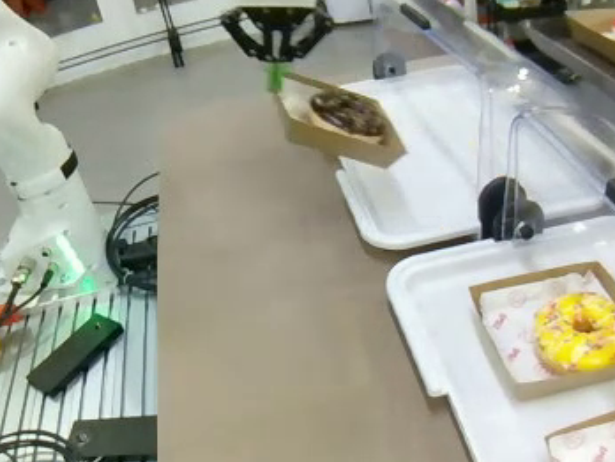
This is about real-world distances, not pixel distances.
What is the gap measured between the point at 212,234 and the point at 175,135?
0.342 meters

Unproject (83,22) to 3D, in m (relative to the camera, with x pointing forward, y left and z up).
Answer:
(3.787, 1.388, 1.369)

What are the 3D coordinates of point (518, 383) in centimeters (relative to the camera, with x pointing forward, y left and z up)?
(50.3, -17.8, -12.2)

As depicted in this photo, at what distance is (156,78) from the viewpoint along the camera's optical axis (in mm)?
3688

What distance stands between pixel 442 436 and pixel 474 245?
0.733 ft

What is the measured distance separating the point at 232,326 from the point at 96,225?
46.6 centimetres

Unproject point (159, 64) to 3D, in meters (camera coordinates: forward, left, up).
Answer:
(3.916, 0.914, 1.073)

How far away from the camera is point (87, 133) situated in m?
3.229

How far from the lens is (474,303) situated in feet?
1.946

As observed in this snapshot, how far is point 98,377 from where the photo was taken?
32.67 inches

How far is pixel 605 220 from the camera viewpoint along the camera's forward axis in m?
0.668

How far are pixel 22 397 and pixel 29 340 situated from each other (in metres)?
0.124

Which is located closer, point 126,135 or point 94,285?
point 94,285

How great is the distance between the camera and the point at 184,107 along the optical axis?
10.622 ft

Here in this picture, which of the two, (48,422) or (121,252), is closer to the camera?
(48,422)

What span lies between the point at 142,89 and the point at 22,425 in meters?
3.090

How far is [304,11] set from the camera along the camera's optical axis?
638mm

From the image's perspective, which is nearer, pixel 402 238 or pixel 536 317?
pixel 536 317

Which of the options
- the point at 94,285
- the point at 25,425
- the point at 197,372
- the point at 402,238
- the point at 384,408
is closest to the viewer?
the point at 384,408

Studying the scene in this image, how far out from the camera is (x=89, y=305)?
953 mm

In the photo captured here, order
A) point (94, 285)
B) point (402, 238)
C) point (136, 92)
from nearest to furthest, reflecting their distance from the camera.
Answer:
point (402, 238) → point (94, 285) → point (136, 92)

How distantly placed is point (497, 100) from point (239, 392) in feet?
1.240

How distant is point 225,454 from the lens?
52.1 cm
